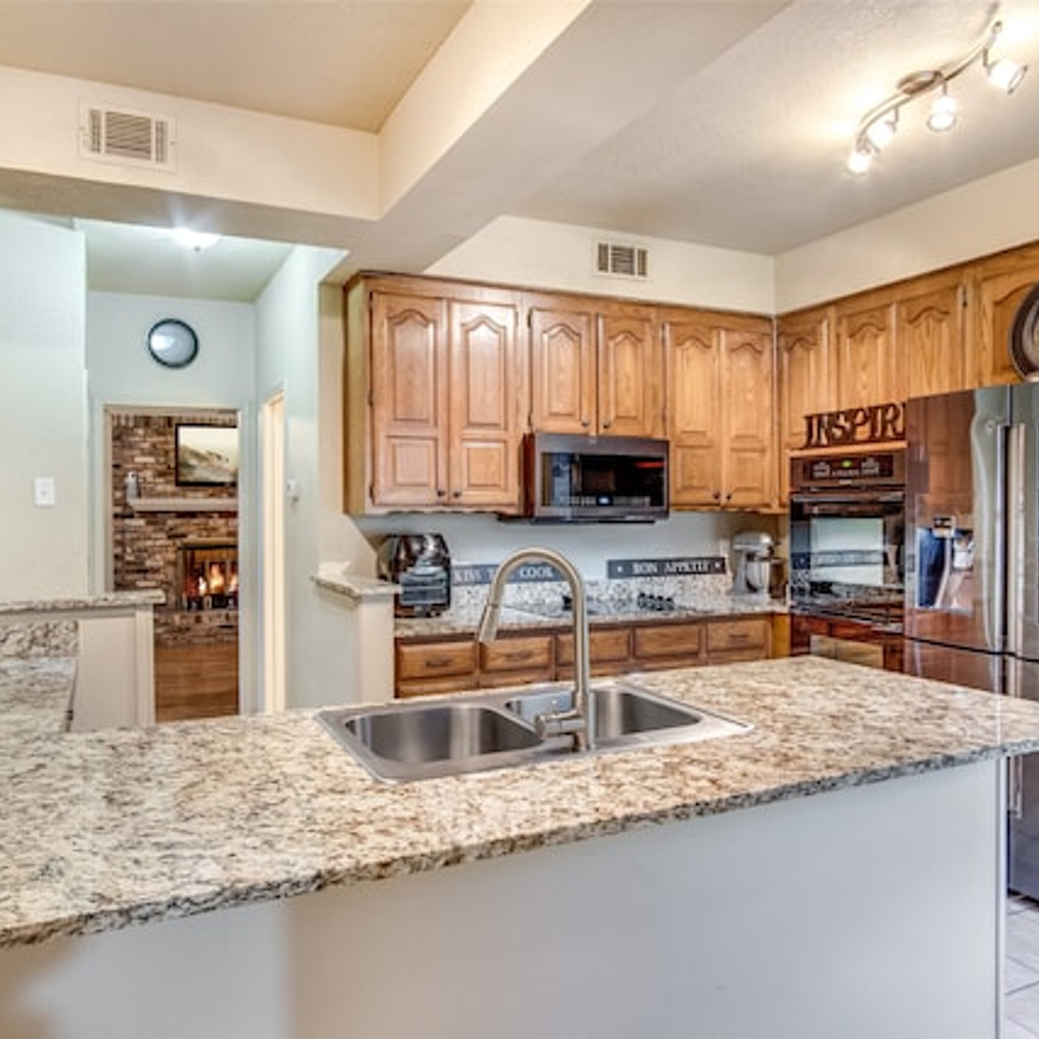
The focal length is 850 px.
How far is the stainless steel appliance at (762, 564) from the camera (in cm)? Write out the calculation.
Edge pixels: (758, 531), (758, 597)
Physical size ≈ 35.1 cm
Size in pixels = 597 − 531 = 66 px
Depth = focal length × physical size / size in pixels = 850 × 35.1 / 66 = 452.0 cm
